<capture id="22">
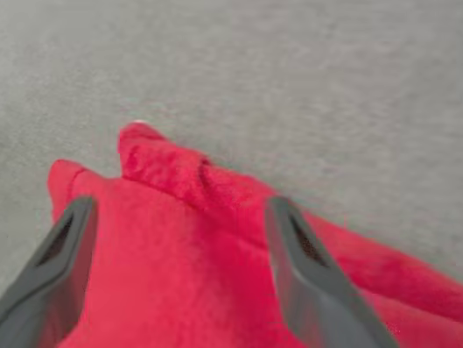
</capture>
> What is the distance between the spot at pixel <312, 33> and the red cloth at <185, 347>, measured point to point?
About 0.163m apart.
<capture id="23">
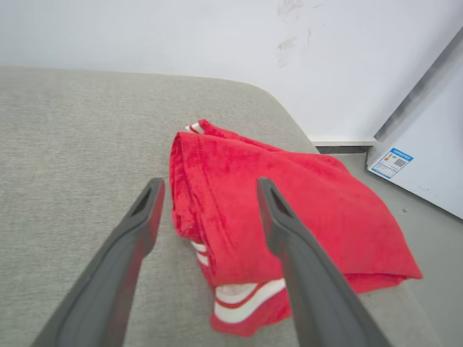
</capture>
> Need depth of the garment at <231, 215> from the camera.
The depth is 0.163m.
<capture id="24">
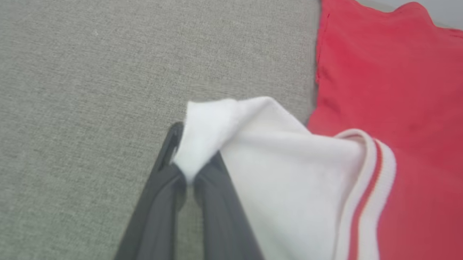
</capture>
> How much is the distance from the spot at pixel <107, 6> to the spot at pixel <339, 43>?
Around 0.218m.
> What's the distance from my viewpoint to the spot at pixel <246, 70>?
It's roughly 0.208m from the lens.
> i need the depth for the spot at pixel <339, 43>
Approximately 0.253m.
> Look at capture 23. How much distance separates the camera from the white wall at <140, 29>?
Somewhere near 0.450m.
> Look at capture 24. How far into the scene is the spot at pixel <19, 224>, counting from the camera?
0.118m, roughly.
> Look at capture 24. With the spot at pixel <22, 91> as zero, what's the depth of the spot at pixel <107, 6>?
0.067m farther.
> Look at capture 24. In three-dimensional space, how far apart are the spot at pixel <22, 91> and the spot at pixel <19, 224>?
I get 0.086m.
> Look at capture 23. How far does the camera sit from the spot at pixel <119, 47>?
Roughly 0.461m.
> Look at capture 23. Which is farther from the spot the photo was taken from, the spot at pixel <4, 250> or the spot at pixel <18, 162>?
I think the spot at pixel <18, 162>.
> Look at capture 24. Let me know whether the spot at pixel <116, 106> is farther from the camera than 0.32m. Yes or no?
No.
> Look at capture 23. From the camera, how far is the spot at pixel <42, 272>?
It's about 0.141m away.
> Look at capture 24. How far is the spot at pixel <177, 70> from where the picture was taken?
Around 0.192m.
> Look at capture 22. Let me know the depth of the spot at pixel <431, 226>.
Roughly 0.167m.
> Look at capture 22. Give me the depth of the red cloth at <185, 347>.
Maybe 0.178m.
